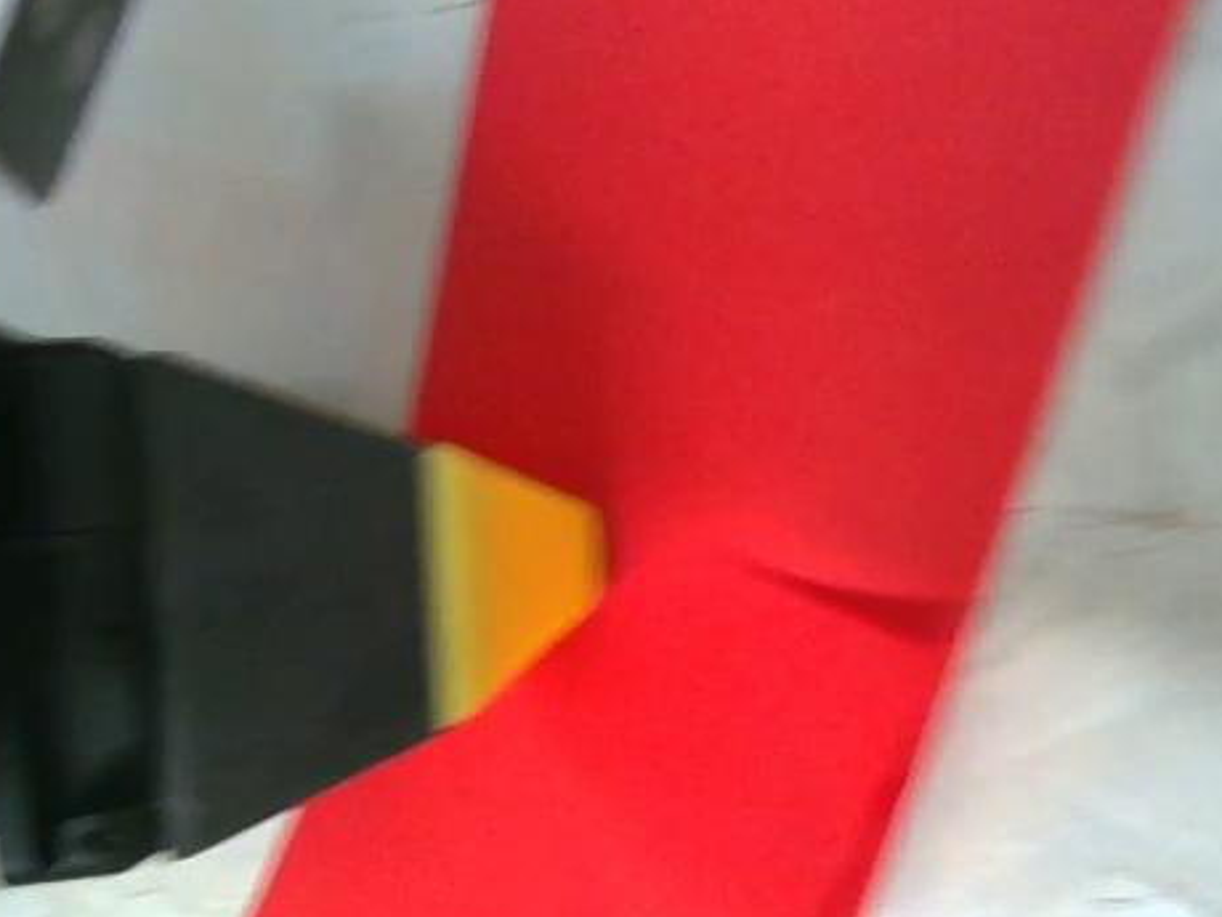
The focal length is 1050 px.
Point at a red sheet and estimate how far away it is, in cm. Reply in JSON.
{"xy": [787, 187], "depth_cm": 14.0}
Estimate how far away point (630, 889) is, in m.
0.167
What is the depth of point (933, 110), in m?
0.130
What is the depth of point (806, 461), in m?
0.144
